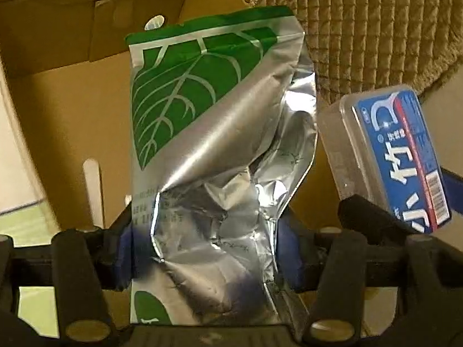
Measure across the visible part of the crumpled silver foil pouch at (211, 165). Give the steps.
Physical size: about 5.7 cm
Opposite edges: (131, 164), (309, 167)
Size in pixels = sqrt((309 - 131)^2 + (167 - 164)^2) = 178 px
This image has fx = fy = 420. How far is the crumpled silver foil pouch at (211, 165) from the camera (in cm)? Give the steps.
Distance from the camera = focal length * physical size / size in pixels = 420 * 5.7 / 178 = 13.4 cm
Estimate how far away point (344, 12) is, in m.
0.756
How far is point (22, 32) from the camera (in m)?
0.348
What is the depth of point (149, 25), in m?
0.442
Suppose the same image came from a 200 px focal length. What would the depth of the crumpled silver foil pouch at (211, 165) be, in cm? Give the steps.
Distance from the camera = focal length * physical size / size in pixels = 200 * 5.7 / 178 = 6.4 cm
